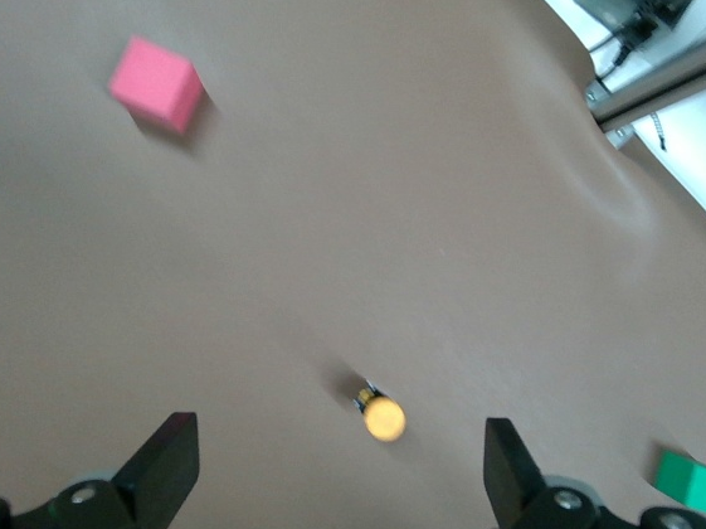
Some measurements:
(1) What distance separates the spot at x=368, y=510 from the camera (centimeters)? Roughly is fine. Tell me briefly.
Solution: 55 cm or so.
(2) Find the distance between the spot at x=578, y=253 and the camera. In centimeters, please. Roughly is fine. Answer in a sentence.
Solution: That's 59 cm.
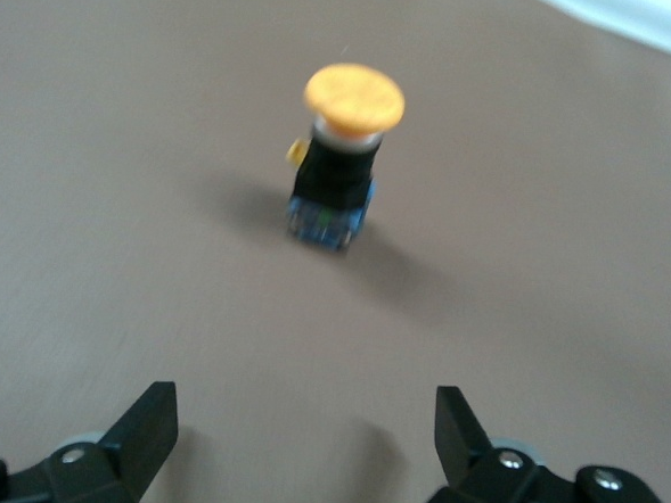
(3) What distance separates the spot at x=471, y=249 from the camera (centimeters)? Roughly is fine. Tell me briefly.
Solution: 24 cm or so.
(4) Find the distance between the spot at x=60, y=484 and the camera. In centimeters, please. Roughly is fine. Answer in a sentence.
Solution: That's 10 cm.
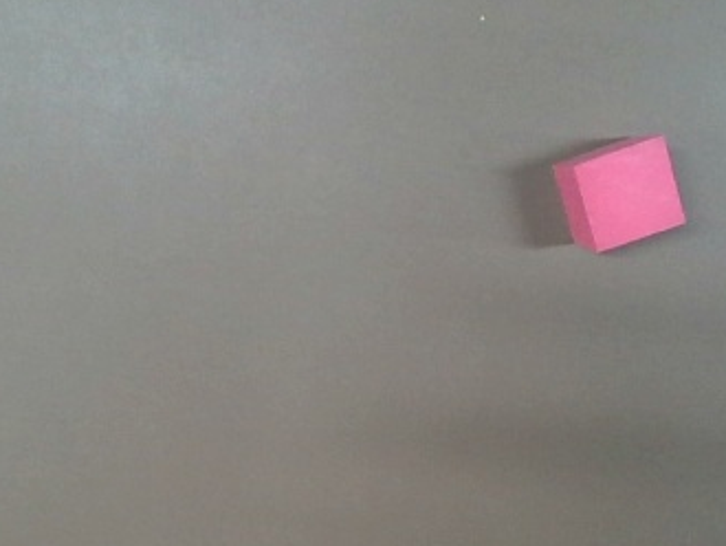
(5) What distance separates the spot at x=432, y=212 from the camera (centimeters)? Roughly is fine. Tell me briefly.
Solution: 62 cm or so.
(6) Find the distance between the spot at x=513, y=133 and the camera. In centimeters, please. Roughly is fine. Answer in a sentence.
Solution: That's 62 cm.
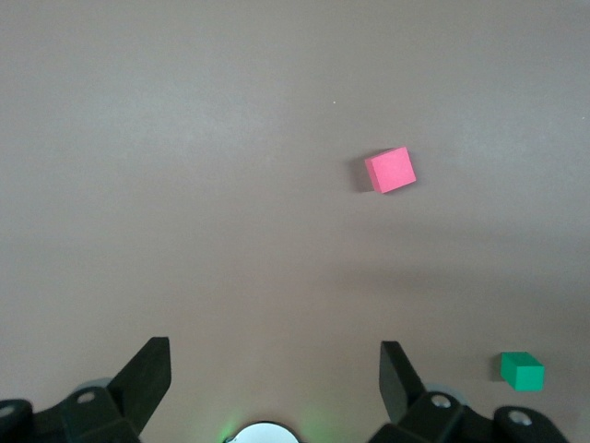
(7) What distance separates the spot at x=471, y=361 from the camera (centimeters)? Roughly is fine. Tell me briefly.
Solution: 70 cm or so.
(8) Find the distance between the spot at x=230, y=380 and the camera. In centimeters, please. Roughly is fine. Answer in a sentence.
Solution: That's 71 cm.
